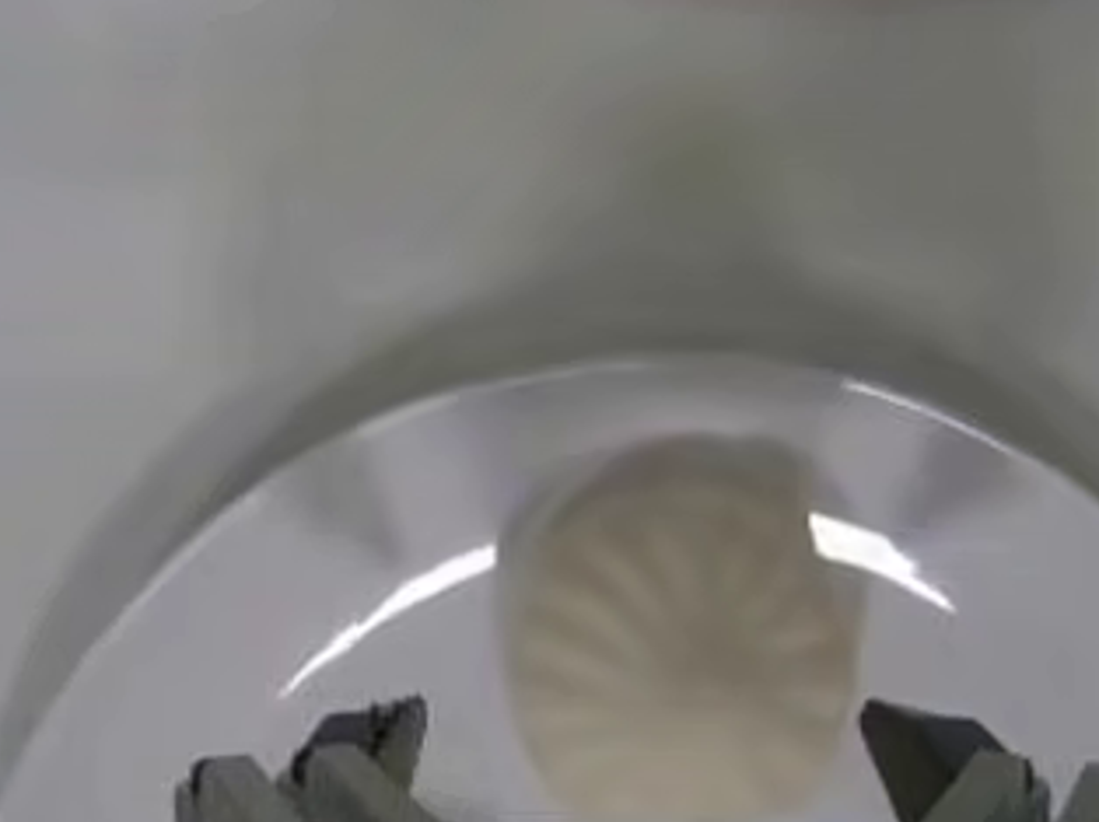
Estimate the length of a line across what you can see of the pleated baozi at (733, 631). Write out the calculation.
Real span ≈ 8.6 cm
Endpoints: (502, 631), (862, 631)
Span in pixels = 862 − 502 = 360 px
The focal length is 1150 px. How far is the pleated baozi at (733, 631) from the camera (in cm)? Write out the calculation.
Depth = focal length × real span / span in pixels = 1150 × 8.6 / 360 = 27.5 cm
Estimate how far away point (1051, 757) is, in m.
0.28
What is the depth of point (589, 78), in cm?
27.6
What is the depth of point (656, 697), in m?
0.27
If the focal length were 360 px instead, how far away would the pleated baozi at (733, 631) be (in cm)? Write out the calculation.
Depth = focal length × real span / span in pixels = 360 × 8.6 / 360 = 8.6 cm
